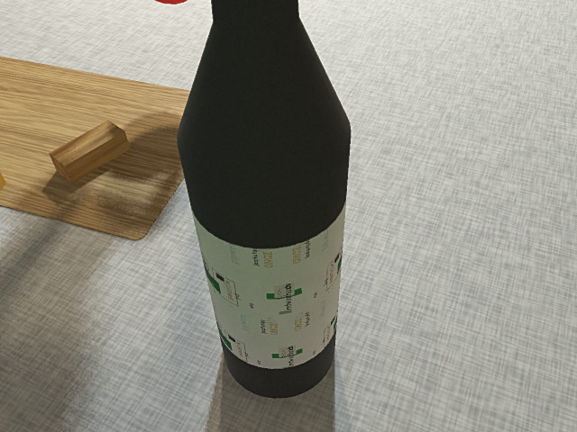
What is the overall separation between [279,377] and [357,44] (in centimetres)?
44.2

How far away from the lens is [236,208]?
22.4 cm

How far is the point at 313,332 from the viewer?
30.4 cm

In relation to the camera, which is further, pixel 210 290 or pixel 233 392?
pixel 233 392

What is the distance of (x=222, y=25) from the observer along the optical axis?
192mm

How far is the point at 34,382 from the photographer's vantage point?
36.1 centimetres

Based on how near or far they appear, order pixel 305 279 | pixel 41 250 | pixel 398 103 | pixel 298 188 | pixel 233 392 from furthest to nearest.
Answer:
pixel 398 103 → pixel 41 250 → pixel 233 392 → pixel 305 279 → pixel 298 188

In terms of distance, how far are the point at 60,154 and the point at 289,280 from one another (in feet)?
1.034

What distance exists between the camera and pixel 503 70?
1.966ft

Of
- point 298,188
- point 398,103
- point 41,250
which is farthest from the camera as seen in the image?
point 398,103

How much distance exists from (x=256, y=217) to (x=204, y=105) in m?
0.049

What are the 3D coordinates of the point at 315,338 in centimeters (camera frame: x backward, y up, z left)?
(-31.1, -7.0, -1.6)

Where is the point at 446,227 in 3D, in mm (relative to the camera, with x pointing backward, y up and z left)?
(-446, -9, -129)

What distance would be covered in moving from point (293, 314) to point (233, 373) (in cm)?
9.9

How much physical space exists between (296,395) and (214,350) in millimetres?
65

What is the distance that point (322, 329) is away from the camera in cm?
31.0

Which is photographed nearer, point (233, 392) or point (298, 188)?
point (298, 188)

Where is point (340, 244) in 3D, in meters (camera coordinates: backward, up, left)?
(-0.275, -0.014, -0.026)

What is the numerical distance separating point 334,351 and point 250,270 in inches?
5.29

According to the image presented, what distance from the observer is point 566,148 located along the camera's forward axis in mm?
508

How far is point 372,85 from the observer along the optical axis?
58.6cm

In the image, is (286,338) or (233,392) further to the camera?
(233,392)

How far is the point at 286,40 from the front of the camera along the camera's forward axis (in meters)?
0.195
